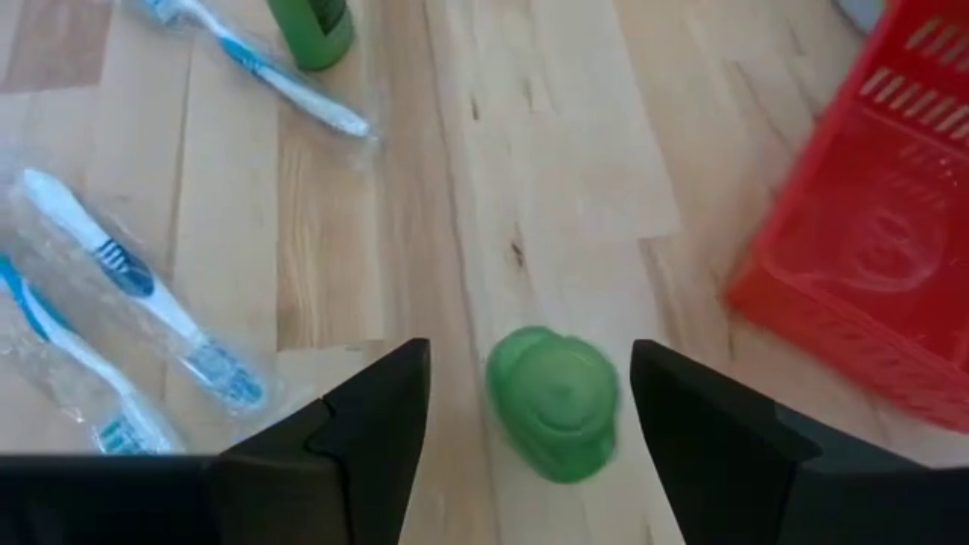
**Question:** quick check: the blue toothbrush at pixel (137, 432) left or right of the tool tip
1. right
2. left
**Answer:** 2

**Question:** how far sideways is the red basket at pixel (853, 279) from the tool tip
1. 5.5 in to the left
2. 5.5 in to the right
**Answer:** 2

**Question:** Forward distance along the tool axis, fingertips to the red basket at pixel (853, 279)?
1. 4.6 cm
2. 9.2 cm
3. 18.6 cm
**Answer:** 2

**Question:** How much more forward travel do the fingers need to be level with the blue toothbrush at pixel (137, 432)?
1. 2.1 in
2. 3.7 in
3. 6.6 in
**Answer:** 1

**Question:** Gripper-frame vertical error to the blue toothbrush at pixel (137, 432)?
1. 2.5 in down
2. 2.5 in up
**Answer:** 1

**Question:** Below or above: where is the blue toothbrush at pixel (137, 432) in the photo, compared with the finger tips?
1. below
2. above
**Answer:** 1

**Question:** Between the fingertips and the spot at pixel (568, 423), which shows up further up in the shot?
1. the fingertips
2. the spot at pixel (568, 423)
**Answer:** 1

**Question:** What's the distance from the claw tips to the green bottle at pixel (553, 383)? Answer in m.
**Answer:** 0.016 m

